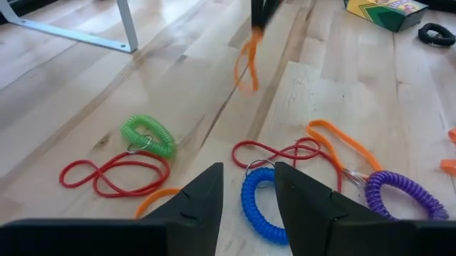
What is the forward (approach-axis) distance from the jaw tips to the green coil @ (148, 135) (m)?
Approx. 0.10 meters.
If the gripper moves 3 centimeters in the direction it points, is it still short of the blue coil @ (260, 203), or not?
Yes.
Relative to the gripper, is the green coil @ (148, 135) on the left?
Yes.
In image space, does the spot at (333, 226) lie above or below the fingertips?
In the frame, the spot at (333, 226) is below the fingertips.
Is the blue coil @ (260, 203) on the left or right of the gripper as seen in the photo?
From what I can see, right.
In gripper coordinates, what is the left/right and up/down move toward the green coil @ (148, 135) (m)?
The in-plane displacement from the gripper axis to the green coil @ (148, 135) amounts to 0.08 meters left and 0.02 meters down.
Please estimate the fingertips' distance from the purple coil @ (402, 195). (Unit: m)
Around 0.15 meters, I'd say.
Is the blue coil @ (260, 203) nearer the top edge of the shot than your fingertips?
No.
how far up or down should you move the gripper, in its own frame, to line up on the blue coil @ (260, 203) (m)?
For the arm to point straight at the blue coil @ (260, 203), its up/down shift in gripper coordinates is 0.06 meters down.
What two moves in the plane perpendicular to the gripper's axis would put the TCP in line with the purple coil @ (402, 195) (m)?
It's 0.13 meters right and 0.06 meters down in the gripper's frame.
